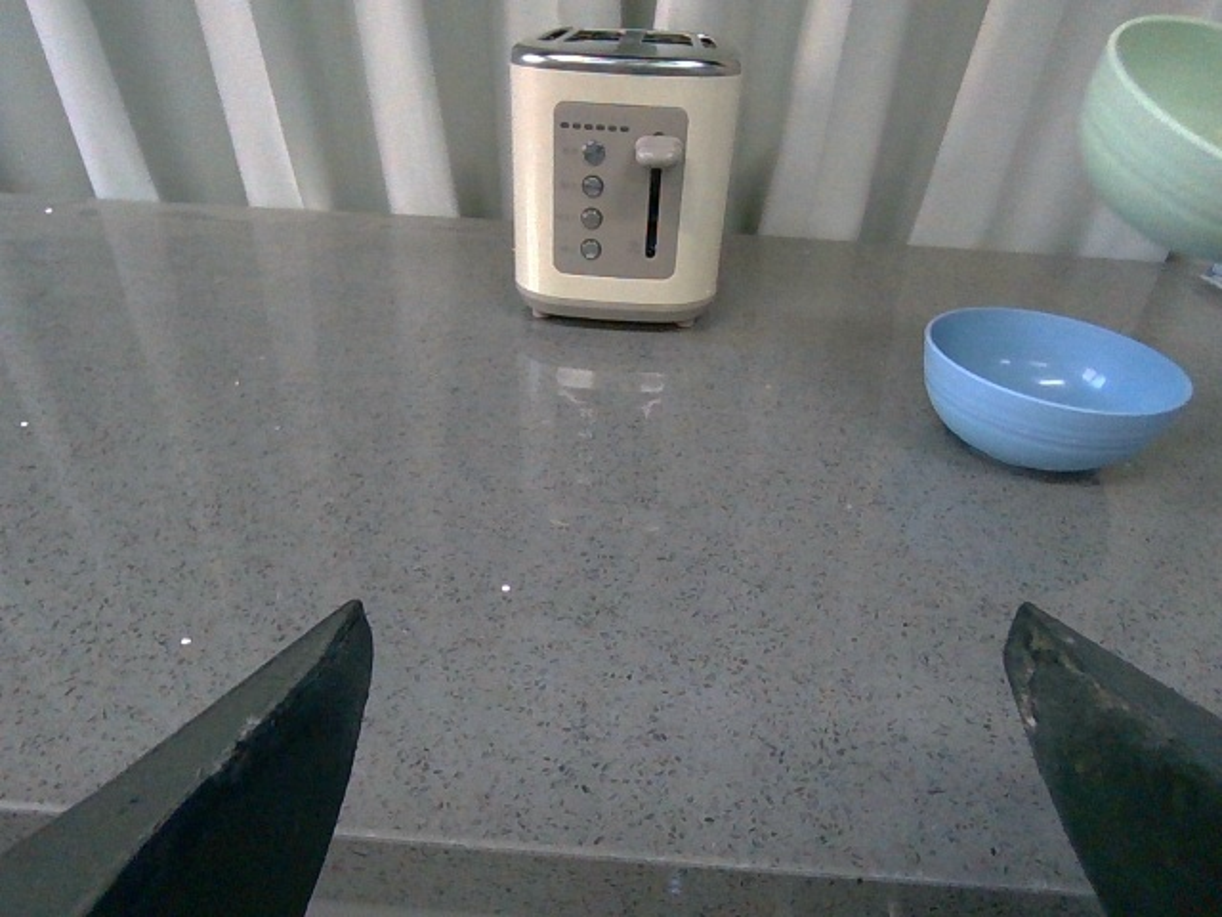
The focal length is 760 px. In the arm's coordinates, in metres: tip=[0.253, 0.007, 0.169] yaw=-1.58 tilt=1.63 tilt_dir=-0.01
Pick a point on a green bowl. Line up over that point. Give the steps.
Green bowl: at (1152, 113)
Spot straight below the gripper: below the picture
Offset right in the picture ≈ 0.195 m
Offset up in the picture ≈ 0.234 m
Picture right, in the arm's axes = (cos(yaw), sin(yaw)) = (cos(-1.58), sin(-1.58)) = (-0.009, -1.000)
Picture up, in the arm's axes = (-sin(yaw), cos(yaw)) = (1.000, -0.009)
Move = offset right × picture right + offset up × picture up = 0.195 × (-0.009, -1.000) + 0.234 × (1.000, -0.009) = (0.232, -0.197) m
Target = tip + move = (0.253, 0.007) + (0.232, -0.197) = (0.485, -0.190) m
Distance to move = √(0.232² + (-0.197)²) = 0.304 m
Already lined up (within 0.02 m)? 0.304 ≥ 0.02, so no
